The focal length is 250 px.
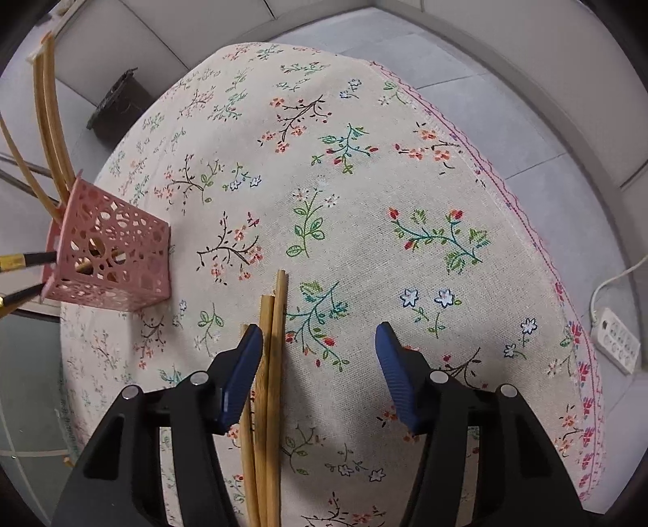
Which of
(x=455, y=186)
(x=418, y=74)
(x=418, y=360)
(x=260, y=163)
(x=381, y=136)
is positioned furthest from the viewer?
(x=418, y=74)

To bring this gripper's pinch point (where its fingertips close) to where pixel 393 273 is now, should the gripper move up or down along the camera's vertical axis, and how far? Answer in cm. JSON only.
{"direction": "up", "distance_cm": 3.4}

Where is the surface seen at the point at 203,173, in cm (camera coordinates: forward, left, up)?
(18.1, 9.6, 7.8)

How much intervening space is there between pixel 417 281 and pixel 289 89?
0.592ft

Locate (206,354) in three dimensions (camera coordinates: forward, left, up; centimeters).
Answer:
(14.7, 7.5, -5.8)

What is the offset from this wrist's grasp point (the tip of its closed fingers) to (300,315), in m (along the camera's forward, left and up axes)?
(0.004, 0.011, 0.011)

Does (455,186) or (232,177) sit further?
(232,177)

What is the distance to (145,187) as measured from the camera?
20.5 cm

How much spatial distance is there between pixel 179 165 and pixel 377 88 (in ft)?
0.597

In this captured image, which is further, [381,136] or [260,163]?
[260,163]

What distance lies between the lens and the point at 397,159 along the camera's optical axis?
134mm

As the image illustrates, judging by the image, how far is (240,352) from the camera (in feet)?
0.306

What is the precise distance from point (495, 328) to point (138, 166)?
14.33 inches

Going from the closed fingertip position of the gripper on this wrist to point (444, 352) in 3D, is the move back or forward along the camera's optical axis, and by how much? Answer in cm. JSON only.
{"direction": "back", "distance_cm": 2.2}

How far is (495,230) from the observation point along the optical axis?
0.104 m

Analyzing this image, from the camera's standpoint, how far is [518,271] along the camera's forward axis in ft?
0.312

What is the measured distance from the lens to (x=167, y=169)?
197 mm

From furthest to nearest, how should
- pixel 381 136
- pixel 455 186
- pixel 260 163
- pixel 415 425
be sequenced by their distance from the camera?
pixel 260 163, pixel 381 136, pixel 455 186, pixel 415 425

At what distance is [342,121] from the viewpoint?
154 millimetres

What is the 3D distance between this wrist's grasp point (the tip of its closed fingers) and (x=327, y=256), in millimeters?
43

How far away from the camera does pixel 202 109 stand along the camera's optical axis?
20.4 cm

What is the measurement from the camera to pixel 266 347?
0.132 metres

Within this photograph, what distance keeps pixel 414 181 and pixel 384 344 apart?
0.089m

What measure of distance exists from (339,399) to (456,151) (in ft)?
0.511

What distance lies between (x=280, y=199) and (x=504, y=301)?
0.142 metres

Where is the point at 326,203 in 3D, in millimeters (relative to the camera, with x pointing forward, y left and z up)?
(143, -4, 38)

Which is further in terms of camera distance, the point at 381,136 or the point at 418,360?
the point at 381,136
